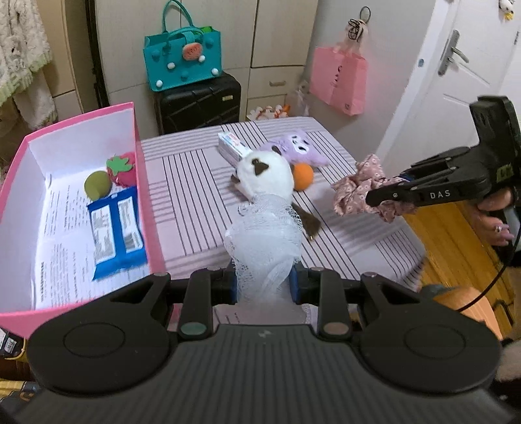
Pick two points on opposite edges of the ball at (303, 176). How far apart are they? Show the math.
Physical span: about 4.0 cm
Opposite edges: (302, 163), (304, 189)
Apparent span = sqrt((304 - 302)^2 + (189 - 163)^2) = 26 px
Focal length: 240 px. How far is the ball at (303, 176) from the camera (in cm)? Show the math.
Depth = focal length * physical span / apparent span = 240 * 4.0 / 26 = 36.9 cm
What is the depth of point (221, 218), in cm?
33.2
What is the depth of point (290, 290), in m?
0.132
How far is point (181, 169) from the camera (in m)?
0.382
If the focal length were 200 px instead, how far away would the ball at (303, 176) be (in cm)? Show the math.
Depth = focal length * physical span / apparent span = 200 * 4.0 / 26 = 30.8 cm
